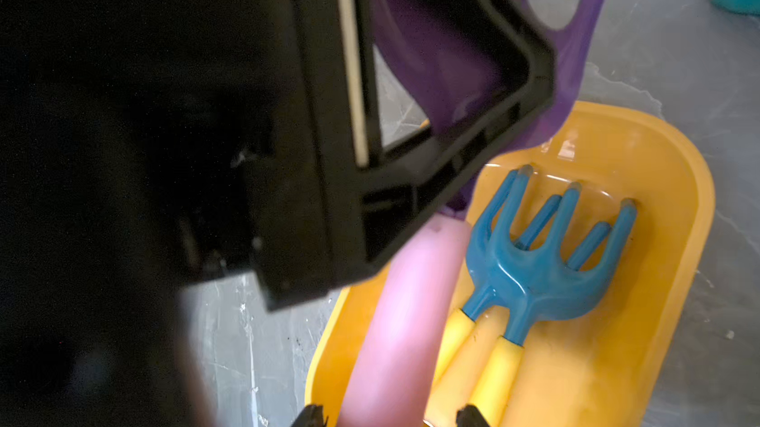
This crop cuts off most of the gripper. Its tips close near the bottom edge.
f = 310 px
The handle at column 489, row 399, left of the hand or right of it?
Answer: right
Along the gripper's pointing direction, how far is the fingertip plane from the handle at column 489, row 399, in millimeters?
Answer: 70
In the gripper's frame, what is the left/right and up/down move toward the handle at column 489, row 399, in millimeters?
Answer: right by 64, down by 78
